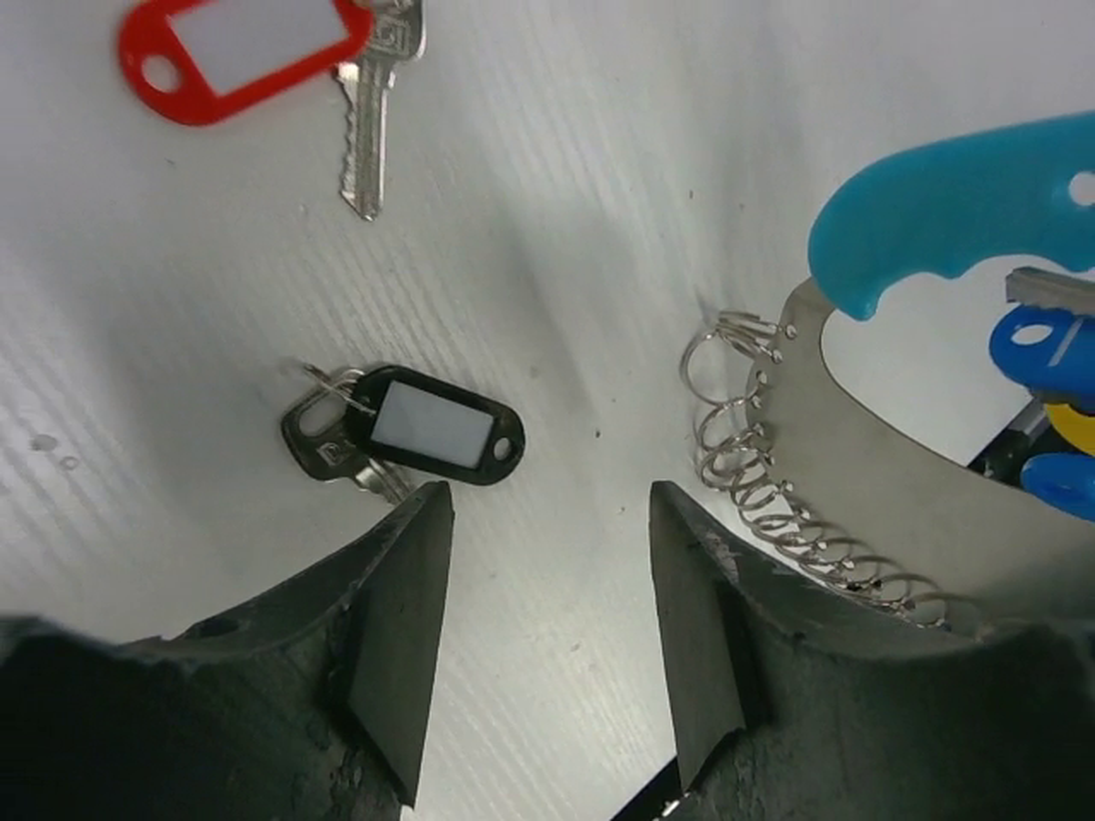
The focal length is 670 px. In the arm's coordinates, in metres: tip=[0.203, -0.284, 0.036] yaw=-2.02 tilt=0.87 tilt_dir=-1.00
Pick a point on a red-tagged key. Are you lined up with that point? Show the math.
Red-tagged key: at (202, 60)
Spot straight below the gripper: (495, 469)
Offset right in the image ≈ -0.059 m
Offset up in the image ≈ 0.088 m
Image right, in the arm's axes = (cos(yaw), sin(yaw)) = (cos(-2.02), sin(-2.02)) = (-0.434, -0.901)
Image up, in the arm's axes = (-sin(yaw), cos(yaw)) = (0.901, -0.434)
Move = offset right × image right + offset up × image up = -0.059 × (-0.434, -0.901) + 0.088 × (0.901, -0.434) = (0.105, 0.015) m
Target = tip + move = (0.203, -0.284) + (0.105, 0.015) = (0.308, -0.269) m
Length of the move = √(0.105² + 0.015²) = 0.106 m
Lined up (within 0.02 m)? 0.106 ≥ 0.02, so no
